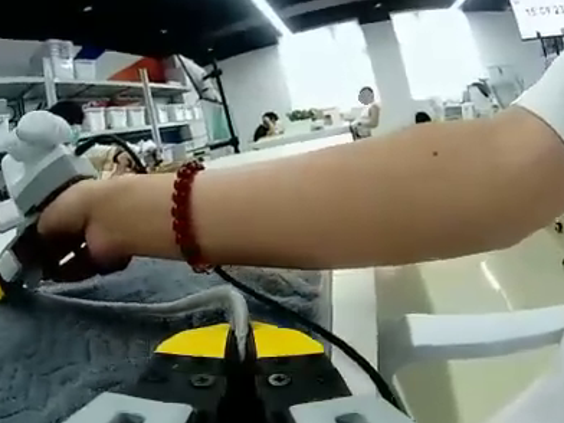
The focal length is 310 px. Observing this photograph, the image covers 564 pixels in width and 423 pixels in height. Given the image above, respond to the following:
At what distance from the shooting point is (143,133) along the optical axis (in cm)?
332.0

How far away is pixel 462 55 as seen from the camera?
443.8 centimetres

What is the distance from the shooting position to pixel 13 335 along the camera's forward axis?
0.156 meters

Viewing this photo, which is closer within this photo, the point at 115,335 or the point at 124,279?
the point at 115,335

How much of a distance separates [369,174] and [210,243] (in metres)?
0.096

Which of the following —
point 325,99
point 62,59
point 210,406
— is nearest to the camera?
point 210,406

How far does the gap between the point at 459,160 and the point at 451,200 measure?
21 millimetres

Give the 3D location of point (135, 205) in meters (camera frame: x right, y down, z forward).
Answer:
(-0.092, -0.003, 0.177)

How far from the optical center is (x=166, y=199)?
0.569 feet

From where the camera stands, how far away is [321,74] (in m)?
5.127

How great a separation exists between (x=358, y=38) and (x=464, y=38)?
216.9cm

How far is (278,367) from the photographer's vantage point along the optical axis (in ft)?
0.271

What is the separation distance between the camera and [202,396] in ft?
0.215

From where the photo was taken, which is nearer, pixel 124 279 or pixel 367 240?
pixel 367 240

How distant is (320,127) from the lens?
3.457 meters

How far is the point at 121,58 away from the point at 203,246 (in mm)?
4554

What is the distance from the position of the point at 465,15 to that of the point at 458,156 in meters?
6.544

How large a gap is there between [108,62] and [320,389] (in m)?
4.460

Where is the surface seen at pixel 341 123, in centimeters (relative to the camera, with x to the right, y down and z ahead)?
(77.7, -110.1, 369.4)

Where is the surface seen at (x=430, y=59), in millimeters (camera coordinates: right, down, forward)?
(2866, -2685, 4629)

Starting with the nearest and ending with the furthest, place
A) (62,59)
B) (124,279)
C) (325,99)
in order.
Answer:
1. (124,279)
2. (62,59)
3. (325,99)

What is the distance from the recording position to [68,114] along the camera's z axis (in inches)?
54.76

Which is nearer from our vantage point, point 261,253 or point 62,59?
point 261,253
